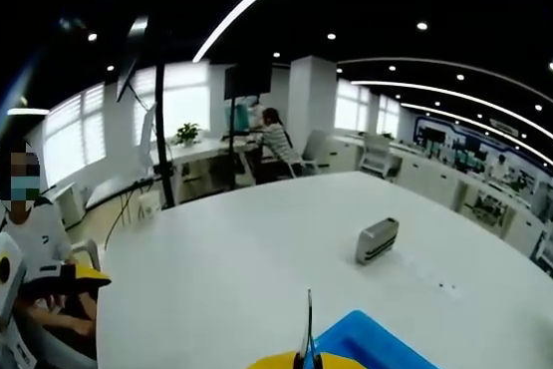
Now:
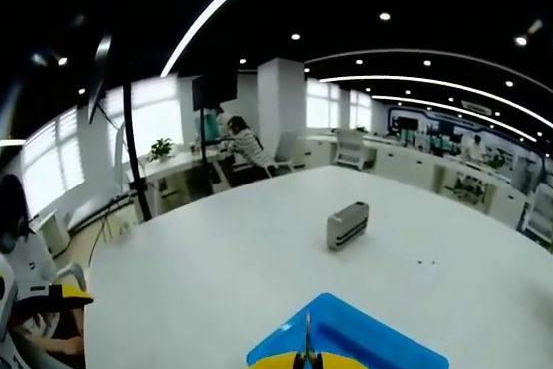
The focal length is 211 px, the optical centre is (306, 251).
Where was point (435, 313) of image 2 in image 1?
[451, 338]
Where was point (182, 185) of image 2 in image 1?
[205, 172]
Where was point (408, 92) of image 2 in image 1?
[437, 104]
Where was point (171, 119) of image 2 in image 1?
[199, 105]
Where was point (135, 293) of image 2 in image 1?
[154, 284]
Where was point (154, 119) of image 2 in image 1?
[182, 103]
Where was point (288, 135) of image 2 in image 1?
[317, 134]
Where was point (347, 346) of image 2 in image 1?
[369, 363]
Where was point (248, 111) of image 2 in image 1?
[279, 105]
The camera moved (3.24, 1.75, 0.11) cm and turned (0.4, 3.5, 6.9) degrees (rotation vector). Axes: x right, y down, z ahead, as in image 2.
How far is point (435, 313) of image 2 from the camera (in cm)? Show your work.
Same point in image 1: (451, 338)
Lens distortion: too large to triangulate
Depth ≈ 26.9 cm
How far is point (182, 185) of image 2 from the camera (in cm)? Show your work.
Same point in image 1: (205, 172)
Lens distortion: too large to triangulate
Depth ≈ 235.4 cm
